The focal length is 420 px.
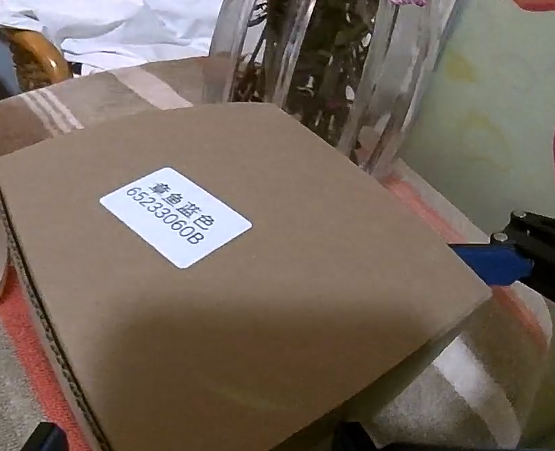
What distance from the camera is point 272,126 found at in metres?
0.185

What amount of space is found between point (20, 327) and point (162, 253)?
0.117m

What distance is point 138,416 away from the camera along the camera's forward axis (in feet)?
0.260

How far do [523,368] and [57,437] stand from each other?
0.298m

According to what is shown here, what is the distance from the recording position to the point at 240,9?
0.718 ft

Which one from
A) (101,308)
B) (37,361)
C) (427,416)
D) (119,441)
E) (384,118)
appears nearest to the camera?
(119,441)

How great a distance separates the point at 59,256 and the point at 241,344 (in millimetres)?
57

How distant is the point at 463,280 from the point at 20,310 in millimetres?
202

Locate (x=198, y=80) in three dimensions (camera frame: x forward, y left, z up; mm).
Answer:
(419, 76, 154)

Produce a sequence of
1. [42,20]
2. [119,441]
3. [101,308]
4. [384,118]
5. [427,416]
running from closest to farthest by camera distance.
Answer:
[119,441] < [101,308] < [427,416] < [384,118] < [42,20]

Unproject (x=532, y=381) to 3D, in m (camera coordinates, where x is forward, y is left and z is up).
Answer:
(0.251, -0.192, -0.098)

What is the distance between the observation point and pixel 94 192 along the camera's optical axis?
0.416 feet

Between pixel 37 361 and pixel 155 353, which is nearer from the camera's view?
pixel 155 353

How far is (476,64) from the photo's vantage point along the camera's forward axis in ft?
2.290

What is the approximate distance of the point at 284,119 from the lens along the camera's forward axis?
194 millimetres

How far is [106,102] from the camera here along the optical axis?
351mm

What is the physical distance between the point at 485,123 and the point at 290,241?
2.495 feet

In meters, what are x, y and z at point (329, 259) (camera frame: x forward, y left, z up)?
(0.130, -0.016, -0.010)

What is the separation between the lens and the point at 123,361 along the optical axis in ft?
0.288

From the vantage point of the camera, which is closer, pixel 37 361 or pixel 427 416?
pixel 37 361

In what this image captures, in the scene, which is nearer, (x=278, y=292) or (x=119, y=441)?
(x=119, y=441)

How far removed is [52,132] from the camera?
0.302 metres

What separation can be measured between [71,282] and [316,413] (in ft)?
0.234
